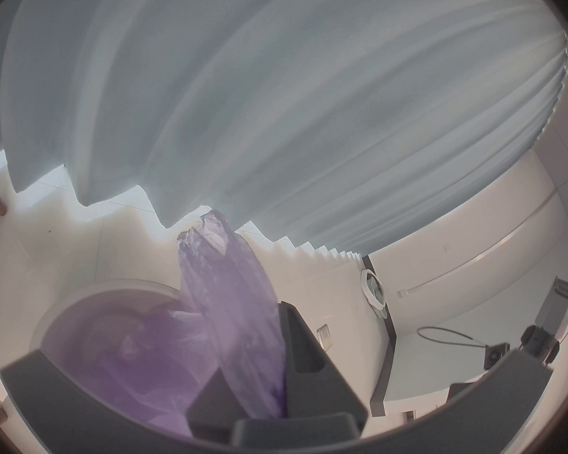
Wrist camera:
I'd like the distance from the camera to point <388, 316>. No need to be exact. Say it as you would aloud.
One hundred seventy-five centimetres.

What distance separates point <148, 208> from the camera? No need to be exact. Say it as you would aloud.
Forty centimetres.

Distance of point <389, 132> from the lens? No need to be exact. Say it as you would aloud.
Thirty-four centimetres.

What distance separates point <425, 260> from the camera? No need to be exact. Say it as you would aloud.
One hundred sixty-two centimetres.

